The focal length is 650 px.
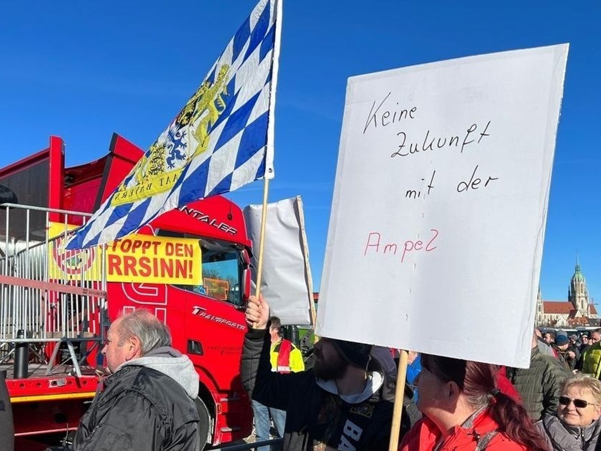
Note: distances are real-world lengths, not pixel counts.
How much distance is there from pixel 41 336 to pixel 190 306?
2.50 metres

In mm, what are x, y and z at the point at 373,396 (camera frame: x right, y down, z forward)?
(325, 758, 2856)

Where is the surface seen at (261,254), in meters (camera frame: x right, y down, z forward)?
(-0.17, 0.13, 2.88)

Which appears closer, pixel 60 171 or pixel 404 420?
pixel 404 420

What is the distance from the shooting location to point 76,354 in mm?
6174

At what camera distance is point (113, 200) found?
4426 millimetres

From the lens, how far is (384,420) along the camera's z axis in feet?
9.10

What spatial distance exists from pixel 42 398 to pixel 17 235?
86.3 inches

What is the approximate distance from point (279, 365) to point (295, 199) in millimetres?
3330

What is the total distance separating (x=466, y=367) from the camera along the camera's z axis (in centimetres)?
202

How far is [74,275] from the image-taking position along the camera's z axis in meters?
5.94

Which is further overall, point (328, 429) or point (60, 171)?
point (60, 171)

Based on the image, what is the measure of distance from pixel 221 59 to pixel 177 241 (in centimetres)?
390

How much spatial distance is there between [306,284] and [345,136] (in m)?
3.65

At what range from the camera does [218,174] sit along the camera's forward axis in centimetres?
354

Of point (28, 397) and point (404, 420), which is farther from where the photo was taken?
point (28, 397)

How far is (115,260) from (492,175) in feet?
18.3

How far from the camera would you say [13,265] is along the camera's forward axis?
605cm

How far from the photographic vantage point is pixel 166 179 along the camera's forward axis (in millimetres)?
4007

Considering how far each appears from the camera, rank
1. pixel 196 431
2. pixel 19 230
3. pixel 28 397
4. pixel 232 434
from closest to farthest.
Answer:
pixel 196 431
pixel 28 397
pixel 19 230
pixel 232 434

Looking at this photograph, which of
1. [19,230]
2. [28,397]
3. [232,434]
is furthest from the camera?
[232,434]

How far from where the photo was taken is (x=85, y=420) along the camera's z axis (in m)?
2.49

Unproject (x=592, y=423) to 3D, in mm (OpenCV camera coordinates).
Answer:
(1537, 1043, 3322)
